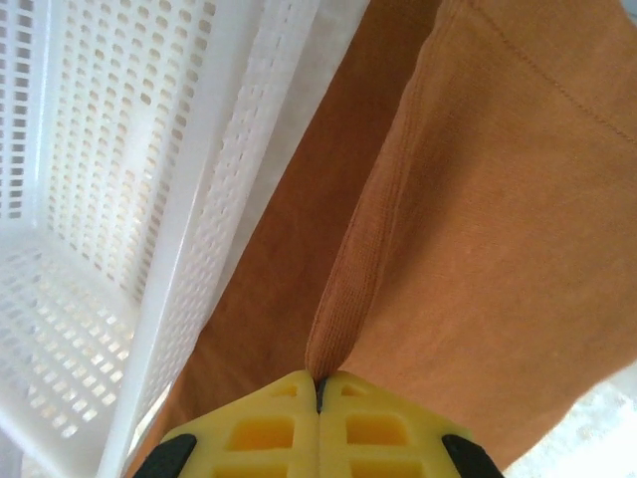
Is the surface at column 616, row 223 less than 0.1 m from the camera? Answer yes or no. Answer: no
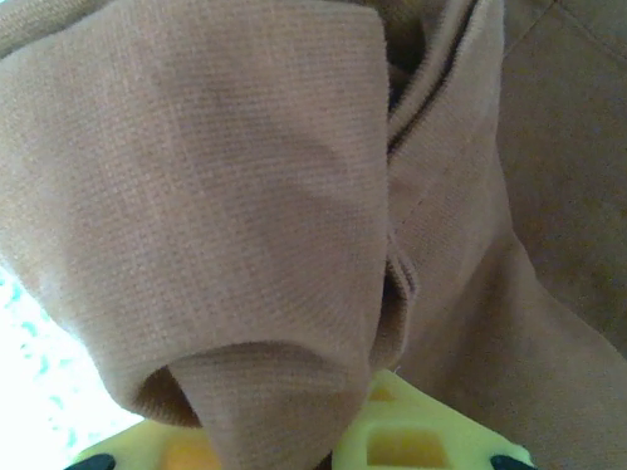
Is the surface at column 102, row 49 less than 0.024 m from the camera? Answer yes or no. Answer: no
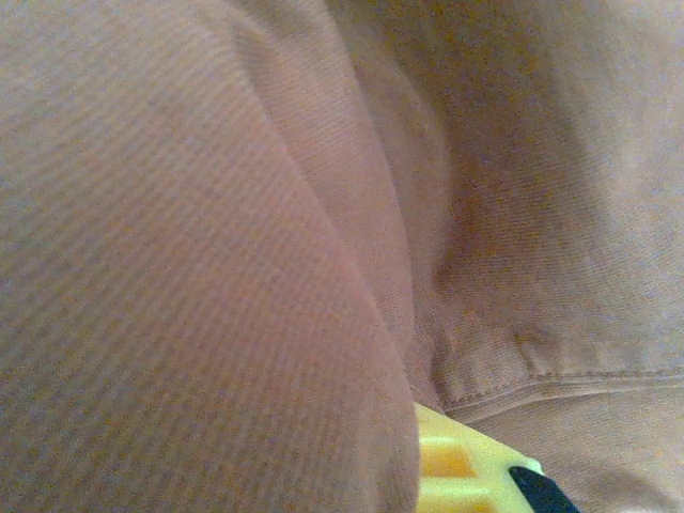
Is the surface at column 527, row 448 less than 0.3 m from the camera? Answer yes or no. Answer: yes
